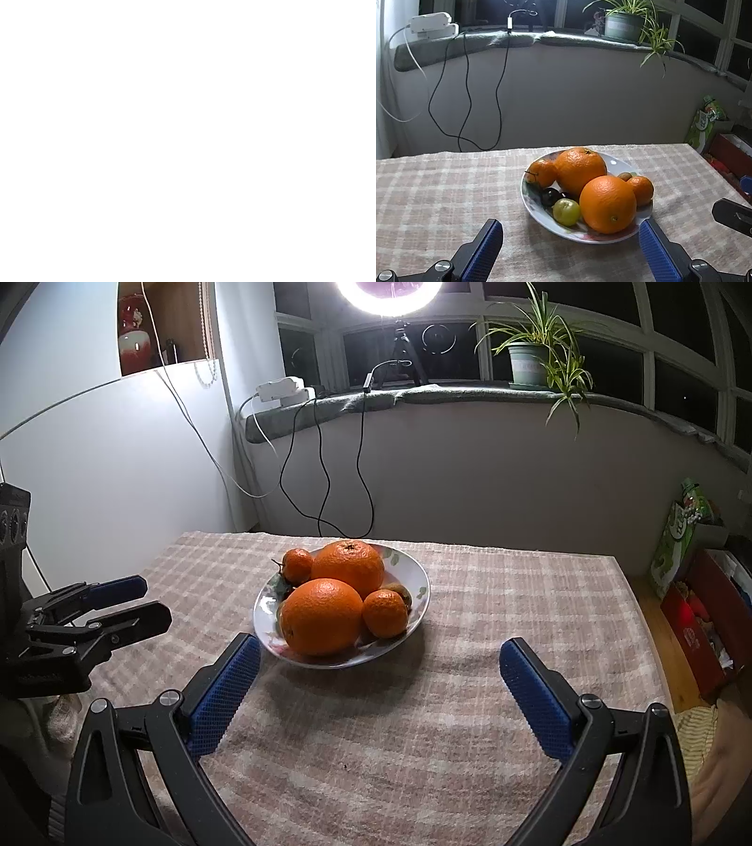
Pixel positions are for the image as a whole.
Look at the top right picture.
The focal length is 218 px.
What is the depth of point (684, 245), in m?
0.25
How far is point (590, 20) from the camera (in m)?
1.15
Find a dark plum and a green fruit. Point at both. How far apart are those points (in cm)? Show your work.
Dark plum: at (551, 196), depth ≈ 26.6 cm
Green fruit: at (566, 212), depth ≈ 24.4 cm
Gap across the image ≈ 2.4 cm
Depth gap = 26.6 - 24.4 = 2.2 cm
Straight-line distance = √(gap across the image² + depth gap²) = √(2.4² + 2.2²) = 3.3 cm
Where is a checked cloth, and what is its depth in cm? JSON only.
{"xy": [416, 212], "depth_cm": 24.2}
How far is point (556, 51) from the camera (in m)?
0.56
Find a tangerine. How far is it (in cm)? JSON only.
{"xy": [642, 190], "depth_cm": 25.7}
